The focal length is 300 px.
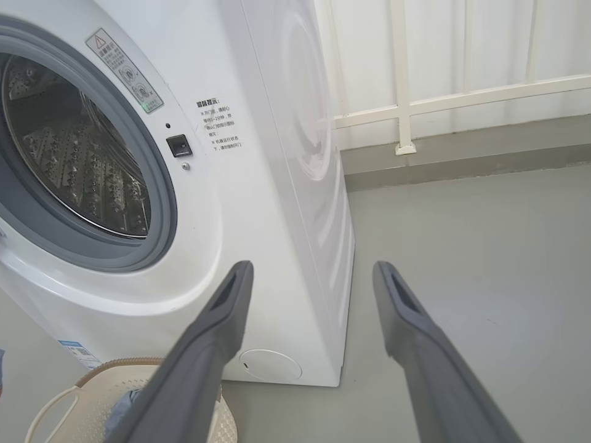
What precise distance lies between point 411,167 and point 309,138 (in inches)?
24.05

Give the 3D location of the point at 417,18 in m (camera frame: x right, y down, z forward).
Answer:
(0.340, -0.570, 0.818)

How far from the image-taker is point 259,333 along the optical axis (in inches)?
16.70

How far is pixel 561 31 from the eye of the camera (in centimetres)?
75.4

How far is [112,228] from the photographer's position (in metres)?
0.503

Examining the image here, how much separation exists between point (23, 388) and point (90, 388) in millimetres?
341

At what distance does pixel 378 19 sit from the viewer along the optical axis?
0.829m

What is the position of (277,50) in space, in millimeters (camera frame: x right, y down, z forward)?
(-18, -173, 302)

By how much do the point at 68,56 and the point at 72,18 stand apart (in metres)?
0.035

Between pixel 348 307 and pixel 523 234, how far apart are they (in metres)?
0.442

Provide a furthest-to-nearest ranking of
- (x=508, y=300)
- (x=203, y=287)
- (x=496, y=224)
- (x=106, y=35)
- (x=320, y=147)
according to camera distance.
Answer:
(x=496, y=224)
(x=508, y=300)
(x=320, y=147)
(x=203, y=287)
(x=106, y=35)

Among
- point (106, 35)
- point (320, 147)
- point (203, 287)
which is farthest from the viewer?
point (320, 147)

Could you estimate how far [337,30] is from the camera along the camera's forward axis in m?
0.870

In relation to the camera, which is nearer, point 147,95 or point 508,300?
point 147,95

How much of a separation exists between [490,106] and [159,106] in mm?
1072

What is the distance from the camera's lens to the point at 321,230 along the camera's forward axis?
17.23 inches

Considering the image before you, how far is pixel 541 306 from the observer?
1.673ft

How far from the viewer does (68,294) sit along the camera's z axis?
48.3cm

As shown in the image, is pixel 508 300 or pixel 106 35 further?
pixel 508 300

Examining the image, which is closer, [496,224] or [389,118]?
[496,224]

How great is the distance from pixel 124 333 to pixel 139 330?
38mm

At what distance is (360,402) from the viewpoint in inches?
18.22

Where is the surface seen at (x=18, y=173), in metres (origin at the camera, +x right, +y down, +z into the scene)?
(-0.406, -0.071, 0.436)
